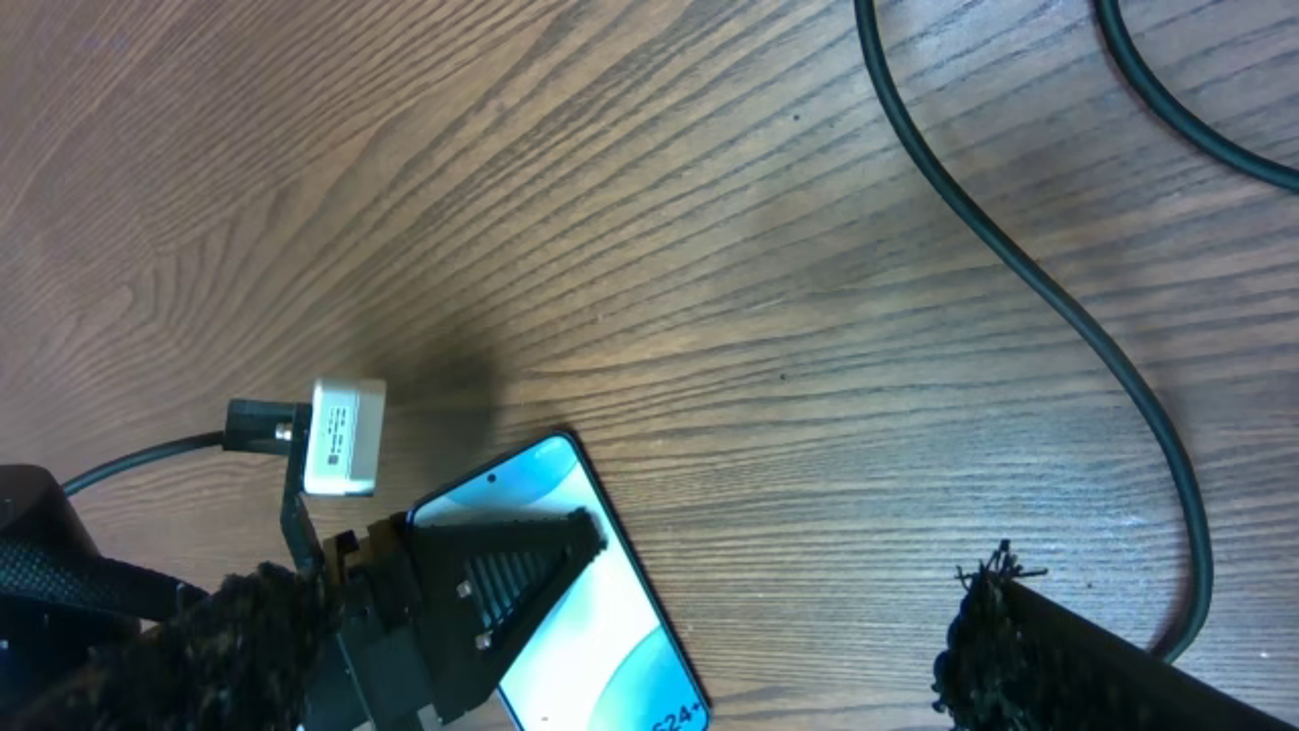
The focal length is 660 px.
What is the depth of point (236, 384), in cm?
39.9
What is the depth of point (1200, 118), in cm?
16.3
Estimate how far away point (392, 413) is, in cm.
34.0
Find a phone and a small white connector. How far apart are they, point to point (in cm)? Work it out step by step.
Phone: pixel (620, 618), depth ≈ 29.3 cm
Small white connector: pixel (348, 435), depth ≈ 22.4 cm
Difference in the image plane ≈ 12.7 cm
Depth difference = 29.3 − 22.4 = 6.9 cm
Total distance = √(difference in the image plane² + depth difference²) = √(12.7² + 6.9²) = 14.5 cm
